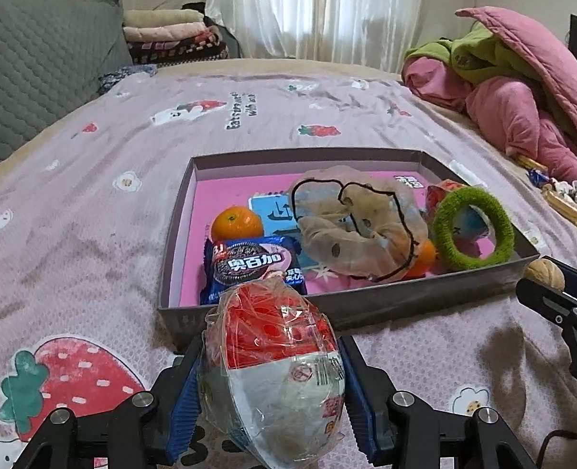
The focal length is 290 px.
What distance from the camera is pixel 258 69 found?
109.2 centimetres

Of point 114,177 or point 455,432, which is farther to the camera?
point 114,177

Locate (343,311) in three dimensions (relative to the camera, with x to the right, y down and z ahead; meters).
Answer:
(0.032, 0.044, 0.165)

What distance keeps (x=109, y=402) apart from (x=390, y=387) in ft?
0.467

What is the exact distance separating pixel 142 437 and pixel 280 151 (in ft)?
1.052

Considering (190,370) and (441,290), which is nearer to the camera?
(190,370)

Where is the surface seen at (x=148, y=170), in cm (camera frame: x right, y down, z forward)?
(-17.3, -8.3, 33.4)

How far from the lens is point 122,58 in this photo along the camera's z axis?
1217mm

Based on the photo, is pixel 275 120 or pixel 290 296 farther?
pixel 275 120

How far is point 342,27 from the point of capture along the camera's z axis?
2236mm

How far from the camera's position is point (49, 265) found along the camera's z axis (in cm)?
20.2

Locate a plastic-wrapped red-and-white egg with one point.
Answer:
[277, 368]

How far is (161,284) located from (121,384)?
2.51 inches

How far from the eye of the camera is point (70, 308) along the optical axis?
0.567ft

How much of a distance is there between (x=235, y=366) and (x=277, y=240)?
12.8 cm

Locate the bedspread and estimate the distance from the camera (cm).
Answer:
[81,225], 24.4 cm

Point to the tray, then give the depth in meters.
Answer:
(377, 308), 0.171 meters

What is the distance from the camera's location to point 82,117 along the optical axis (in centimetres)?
55.1

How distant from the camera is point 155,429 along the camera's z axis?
0.197ft

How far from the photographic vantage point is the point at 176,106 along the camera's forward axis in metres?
0.561
